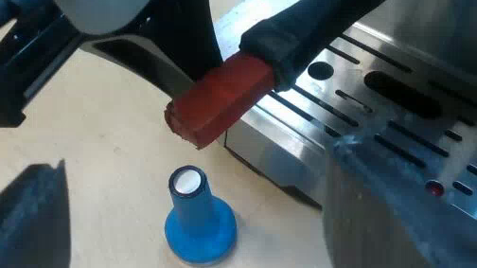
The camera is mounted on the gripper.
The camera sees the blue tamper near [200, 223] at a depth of 37.6 cm.
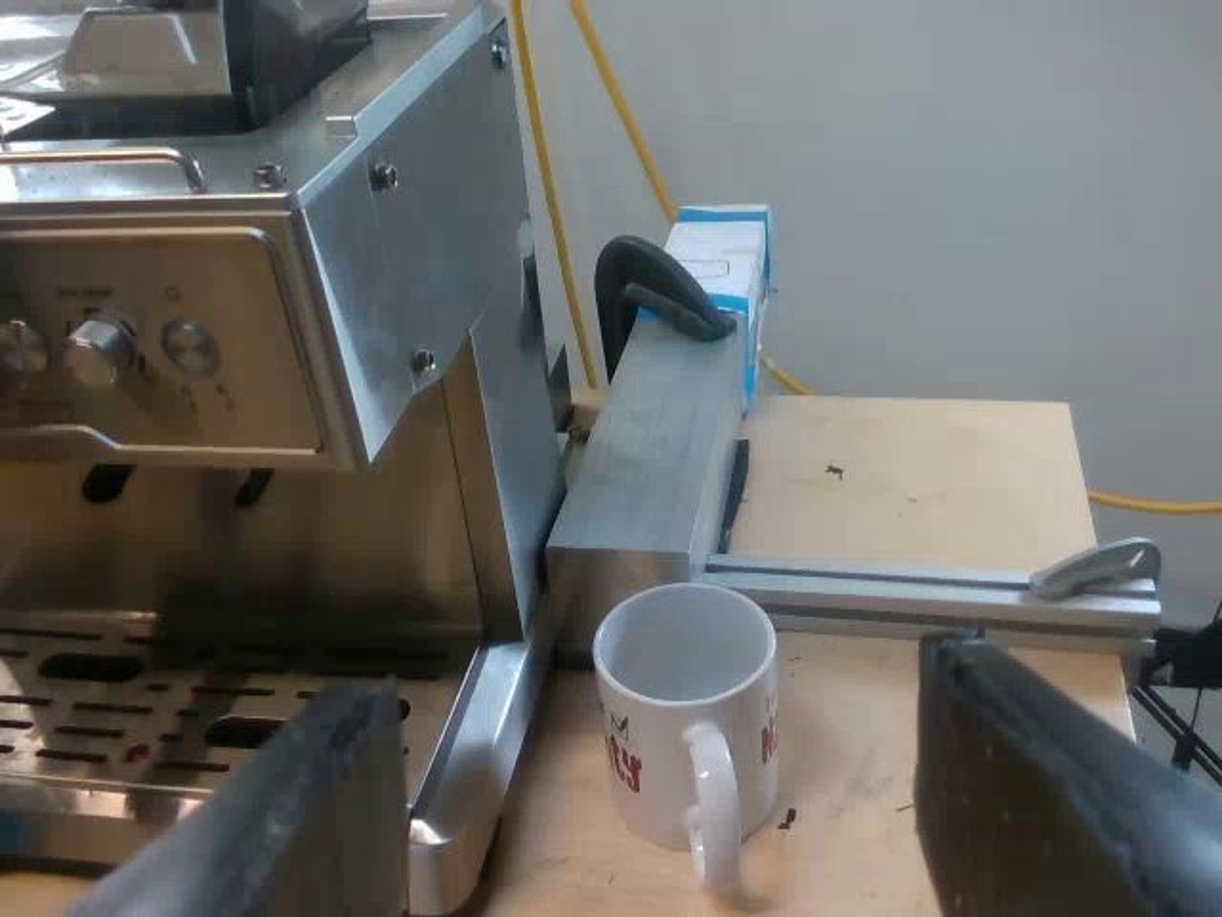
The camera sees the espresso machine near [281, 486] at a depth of 56.1 cm.
